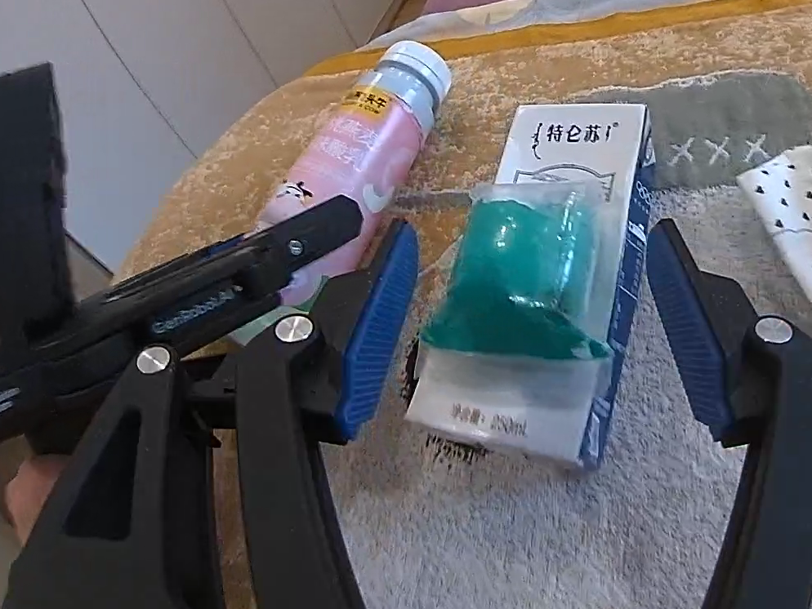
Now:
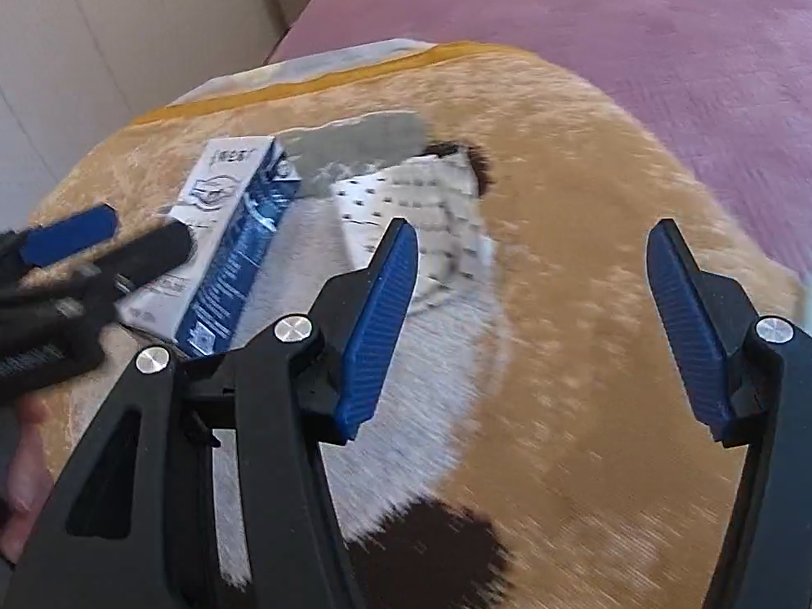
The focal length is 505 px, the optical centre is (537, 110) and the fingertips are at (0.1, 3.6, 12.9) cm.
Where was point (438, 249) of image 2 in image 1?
out of view
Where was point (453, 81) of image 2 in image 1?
out of view
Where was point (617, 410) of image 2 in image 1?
out of view
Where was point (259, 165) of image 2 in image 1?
[638, 148]
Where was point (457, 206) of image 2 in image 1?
out of view
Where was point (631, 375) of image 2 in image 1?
out of view
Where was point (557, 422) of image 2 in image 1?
out of view
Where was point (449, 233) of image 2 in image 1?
out of view
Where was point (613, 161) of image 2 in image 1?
out of view
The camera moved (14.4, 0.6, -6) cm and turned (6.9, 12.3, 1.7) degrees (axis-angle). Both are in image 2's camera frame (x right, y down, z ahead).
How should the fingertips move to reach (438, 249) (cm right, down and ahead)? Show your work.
Match in image 1: out of view, so can't triangulate
Estimated depth ~ 21.7 cm
Right of the camera ~ -4.4 cm
Down from the camera ~ 6.2 cm
From the fingertips = (right, down, depth) - fingertips = (-4.4, 6.2, 21.7) - (0.1, 3.6, 12.9) = (-4.5, 2.6, 8.8) cm
Would closing now pinch that exact spot? no
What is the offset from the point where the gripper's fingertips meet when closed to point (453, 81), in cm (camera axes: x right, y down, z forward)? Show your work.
Match in image 1: out of view, so can't triangulate
Estimated depth ~ 31.9 cm
Right of the camera = (x - centre x) * depth / focal length = (453 - 537) * 31.9 / 505 = -5.3 cm
Down from the camera = (y - centre y) * depth / focal length = (81 - 110) * 31.9 / 505 = -1.8 cm
From the fingertips = (right, down, depth) - fingertips = (-5.3, -1.8, 31.9) - (0.1, 3.6, 12.9) = (-5.4, -5.4, 19.0) cm
Would closing now pinch that exact spot? no
